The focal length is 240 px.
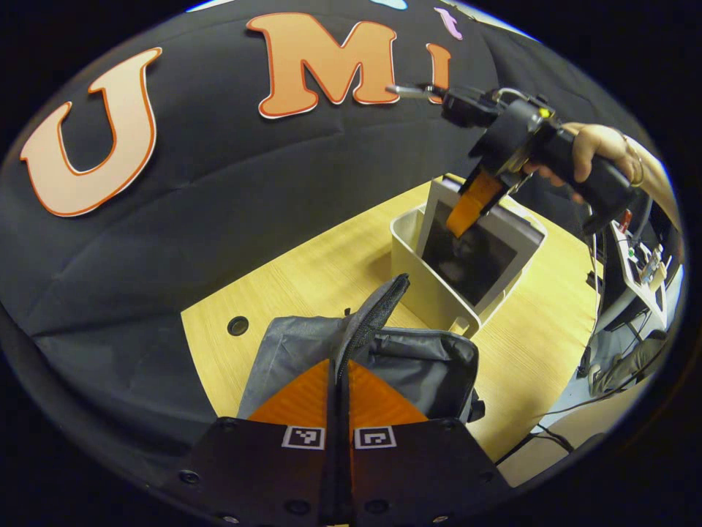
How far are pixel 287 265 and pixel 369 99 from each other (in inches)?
20.75

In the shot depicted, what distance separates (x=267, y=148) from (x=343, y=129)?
7.26 inches

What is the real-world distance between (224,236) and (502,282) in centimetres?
52.4

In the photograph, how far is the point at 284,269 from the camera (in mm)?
587

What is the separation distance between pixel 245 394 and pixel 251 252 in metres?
0.369

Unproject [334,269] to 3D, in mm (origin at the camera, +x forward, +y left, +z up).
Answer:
(577, 41, -17)

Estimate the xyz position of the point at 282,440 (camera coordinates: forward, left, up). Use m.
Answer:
(0.055, 0.022, -0.069)

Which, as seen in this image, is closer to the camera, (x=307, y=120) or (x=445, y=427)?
(x=445, y=427)

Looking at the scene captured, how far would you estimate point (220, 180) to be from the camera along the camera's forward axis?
362 millimetres

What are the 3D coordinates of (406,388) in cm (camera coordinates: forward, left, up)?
(31.6, -9.2, -22.3)

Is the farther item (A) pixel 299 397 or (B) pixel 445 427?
(A) pixel 299 397

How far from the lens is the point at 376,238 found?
646mm

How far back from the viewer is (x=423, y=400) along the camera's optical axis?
299 mm

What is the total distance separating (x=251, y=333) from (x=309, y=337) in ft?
0.498

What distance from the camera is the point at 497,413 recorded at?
0.282m

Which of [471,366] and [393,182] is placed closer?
[471,366]

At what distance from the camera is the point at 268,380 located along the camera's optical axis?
0.342 meters

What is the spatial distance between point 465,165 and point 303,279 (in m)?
0.912

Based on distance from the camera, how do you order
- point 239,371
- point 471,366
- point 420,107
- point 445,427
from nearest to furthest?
point 445,427
point 471,366
point 239,371
point 420,107

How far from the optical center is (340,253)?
0.617m

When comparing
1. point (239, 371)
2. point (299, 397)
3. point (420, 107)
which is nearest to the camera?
point (299, 397)

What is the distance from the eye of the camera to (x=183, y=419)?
0.348 meters

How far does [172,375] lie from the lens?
1.378 feet
